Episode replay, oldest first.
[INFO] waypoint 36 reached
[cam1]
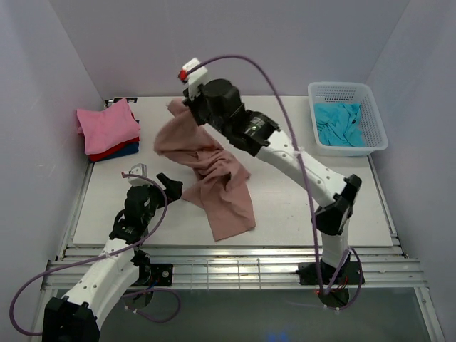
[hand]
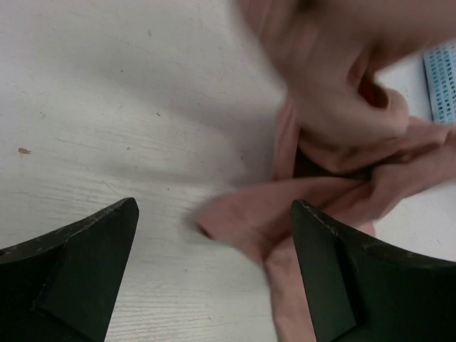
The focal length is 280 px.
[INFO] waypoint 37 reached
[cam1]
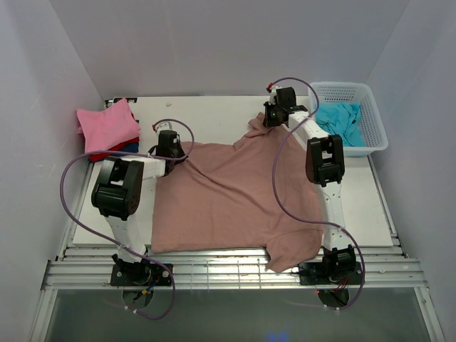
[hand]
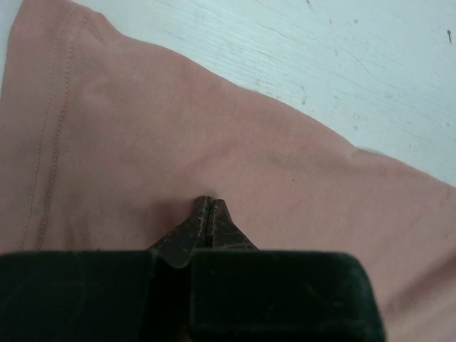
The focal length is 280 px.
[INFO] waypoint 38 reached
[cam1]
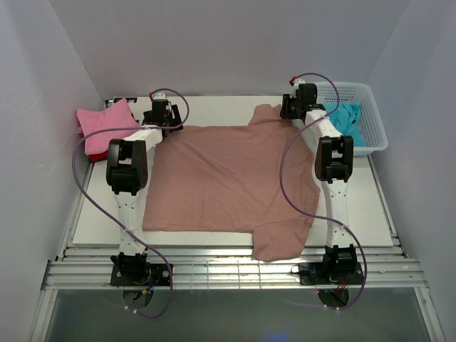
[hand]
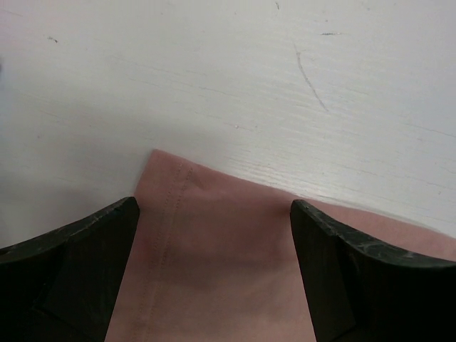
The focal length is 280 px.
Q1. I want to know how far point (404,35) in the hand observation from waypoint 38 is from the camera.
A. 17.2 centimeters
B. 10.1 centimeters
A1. A. 17.2 centimeters

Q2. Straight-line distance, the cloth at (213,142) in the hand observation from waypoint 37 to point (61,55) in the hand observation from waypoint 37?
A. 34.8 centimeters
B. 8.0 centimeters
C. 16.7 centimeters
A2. B. 8.0 centimeters

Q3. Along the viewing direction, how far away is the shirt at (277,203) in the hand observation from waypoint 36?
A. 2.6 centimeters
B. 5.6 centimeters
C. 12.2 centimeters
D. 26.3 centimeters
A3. D. 26.3 centimeters

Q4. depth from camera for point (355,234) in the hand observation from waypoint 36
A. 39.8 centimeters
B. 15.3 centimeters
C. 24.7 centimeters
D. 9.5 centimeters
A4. D. 9.5 centimeters

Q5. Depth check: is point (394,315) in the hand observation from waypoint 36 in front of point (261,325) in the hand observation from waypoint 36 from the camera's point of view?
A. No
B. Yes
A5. B. Yes

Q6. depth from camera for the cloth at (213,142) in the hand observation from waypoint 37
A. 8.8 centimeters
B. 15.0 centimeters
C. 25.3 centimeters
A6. B. 15.0 centimeters

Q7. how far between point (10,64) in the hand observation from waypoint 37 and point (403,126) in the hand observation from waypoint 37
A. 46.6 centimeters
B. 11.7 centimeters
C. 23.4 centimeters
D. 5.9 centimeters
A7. C. 23.4 centimeters

